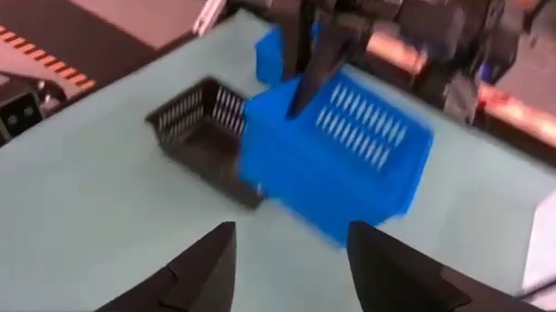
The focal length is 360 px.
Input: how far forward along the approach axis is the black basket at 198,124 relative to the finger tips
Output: 34.6 cm.
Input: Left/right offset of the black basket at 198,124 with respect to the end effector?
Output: 9.7 cm to the left.
